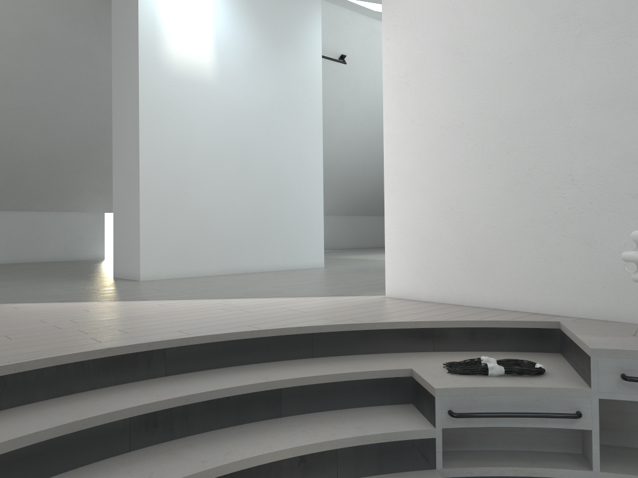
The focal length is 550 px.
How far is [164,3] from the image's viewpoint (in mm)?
6065

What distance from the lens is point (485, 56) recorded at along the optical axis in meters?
3.58

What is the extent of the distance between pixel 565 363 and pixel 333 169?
10.4 meters

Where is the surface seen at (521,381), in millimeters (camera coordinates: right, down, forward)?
(905, 712, 2463)

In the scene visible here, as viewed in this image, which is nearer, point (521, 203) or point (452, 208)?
point (521, 203)

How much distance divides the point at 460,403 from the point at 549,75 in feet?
6.63

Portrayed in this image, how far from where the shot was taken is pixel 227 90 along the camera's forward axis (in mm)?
6593

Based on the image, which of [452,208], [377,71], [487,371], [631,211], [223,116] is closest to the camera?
[487,371]

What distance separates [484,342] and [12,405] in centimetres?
231

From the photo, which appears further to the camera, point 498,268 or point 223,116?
point 223,116

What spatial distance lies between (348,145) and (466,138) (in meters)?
8.80

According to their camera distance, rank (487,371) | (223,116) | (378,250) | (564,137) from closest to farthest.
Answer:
1. (487,371)
2. (564,137)
3. (223,116)
4. (378,250)

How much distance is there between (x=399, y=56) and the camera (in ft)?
13.5

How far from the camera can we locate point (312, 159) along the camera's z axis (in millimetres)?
7506

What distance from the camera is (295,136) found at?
731 cm

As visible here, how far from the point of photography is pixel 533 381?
2.46 metres

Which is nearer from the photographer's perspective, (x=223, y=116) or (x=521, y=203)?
(x=521, y=203)

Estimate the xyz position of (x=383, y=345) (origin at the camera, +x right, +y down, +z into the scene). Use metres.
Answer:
(0.36, 0.68, 3.06)

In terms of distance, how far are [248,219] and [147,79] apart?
78.0 inches

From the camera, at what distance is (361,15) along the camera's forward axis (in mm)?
9301

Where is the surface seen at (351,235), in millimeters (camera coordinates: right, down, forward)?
(890, 364, 15314)

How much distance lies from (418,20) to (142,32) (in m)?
3.28

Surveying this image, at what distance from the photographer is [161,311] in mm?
3568
